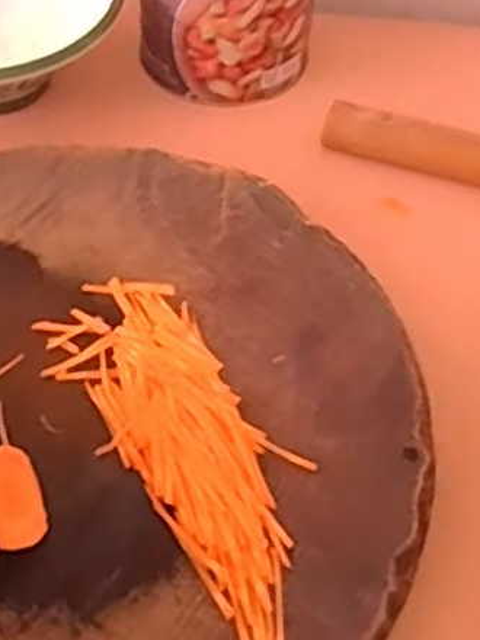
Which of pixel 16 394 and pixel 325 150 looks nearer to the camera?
pixel 16 394

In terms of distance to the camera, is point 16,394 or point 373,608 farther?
point 16,394

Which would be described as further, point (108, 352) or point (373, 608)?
point (108, 352)

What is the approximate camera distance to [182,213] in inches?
20.99

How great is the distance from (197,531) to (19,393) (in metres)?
0.117

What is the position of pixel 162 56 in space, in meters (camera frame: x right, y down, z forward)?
(-0.055, -0.188, 0.634)

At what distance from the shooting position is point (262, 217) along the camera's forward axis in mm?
535

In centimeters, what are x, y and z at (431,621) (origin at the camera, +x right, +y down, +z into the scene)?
(9.0, 14.3, 45.6)

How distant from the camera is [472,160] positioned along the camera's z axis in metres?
0.612

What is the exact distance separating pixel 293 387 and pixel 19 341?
0.471 feet

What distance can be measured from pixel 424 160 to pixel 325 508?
0.279 m

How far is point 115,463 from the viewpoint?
1.443 ft

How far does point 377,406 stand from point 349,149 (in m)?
0.218

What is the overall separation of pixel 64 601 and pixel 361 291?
224mm

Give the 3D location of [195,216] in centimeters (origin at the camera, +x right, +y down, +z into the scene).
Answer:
(-2.6, -6.1, 53.3)

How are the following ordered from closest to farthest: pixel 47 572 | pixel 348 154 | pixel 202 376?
1. pixel 47 572
2. pixel 202 376
3. pixel 348 154

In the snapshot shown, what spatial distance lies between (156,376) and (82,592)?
0.106m

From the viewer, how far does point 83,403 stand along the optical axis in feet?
1.494

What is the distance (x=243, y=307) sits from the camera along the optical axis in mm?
499

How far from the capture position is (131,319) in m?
0.482

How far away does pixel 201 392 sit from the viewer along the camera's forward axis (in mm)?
446

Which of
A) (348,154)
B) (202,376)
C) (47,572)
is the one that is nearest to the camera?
(47,572)

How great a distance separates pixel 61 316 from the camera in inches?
19.18
